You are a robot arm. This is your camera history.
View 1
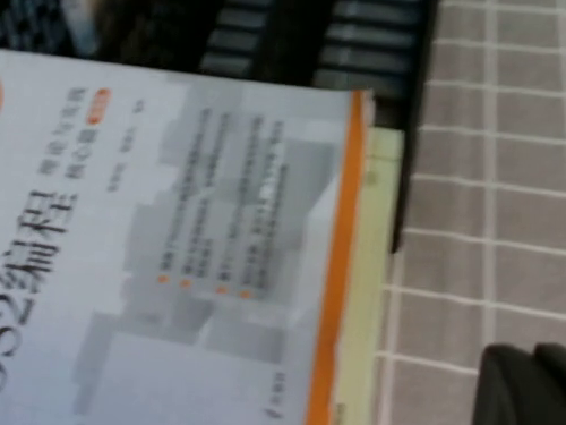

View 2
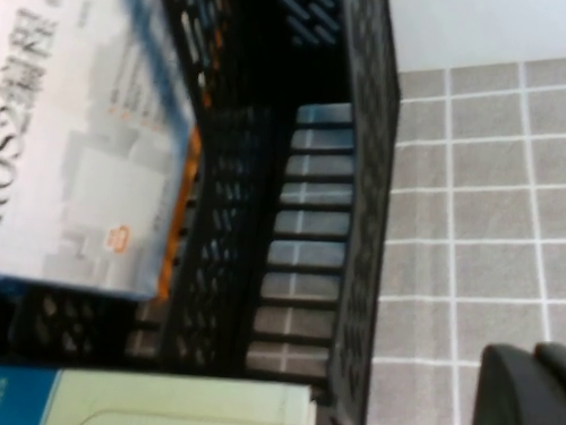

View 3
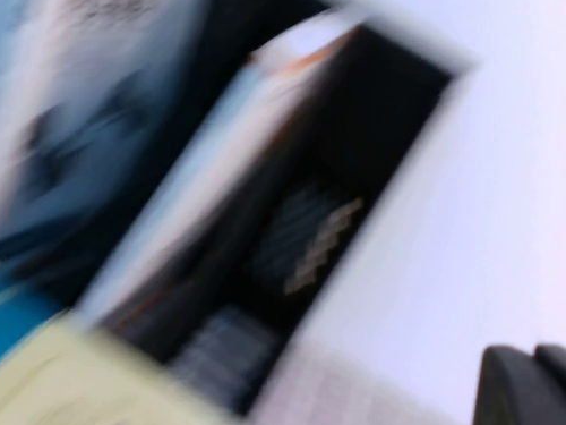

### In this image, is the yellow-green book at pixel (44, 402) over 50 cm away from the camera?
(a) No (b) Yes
(a) No

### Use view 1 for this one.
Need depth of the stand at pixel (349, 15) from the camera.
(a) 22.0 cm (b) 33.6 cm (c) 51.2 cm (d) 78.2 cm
(c) 51.2 cm

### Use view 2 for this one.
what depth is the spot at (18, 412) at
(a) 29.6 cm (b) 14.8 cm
(a) 29.6 cm

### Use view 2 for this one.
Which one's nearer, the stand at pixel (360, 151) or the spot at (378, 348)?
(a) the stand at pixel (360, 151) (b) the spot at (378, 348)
(a) the stand at pixel (360, 151)

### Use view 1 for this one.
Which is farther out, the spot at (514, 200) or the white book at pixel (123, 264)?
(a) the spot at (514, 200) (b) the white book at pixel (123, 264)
(a) the spot at (514, 200)

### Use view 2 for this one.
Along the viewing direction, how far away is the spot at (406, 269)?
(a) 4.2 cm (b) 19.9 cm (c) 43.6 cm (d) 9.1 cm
(c) 43.6 cm

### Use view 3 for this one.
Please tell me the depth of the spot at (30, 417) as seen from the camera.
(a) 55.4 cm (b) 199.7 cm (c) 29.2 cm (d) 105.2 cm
(c) 29.2 cm

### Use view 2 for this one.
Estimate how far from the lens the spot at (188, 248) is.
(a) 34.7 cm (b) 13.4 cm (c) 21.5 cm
(a) 34.7 cm

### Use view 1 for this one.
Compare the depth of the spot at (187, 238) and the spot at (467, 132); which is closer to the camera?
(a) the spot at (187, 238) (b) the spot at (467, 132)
(a) the spot at (187, 238)

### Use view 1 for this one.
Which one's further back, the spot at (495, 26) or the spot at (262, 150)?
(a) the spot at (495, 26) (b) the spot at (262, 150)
(a) the spot at (495, 26)

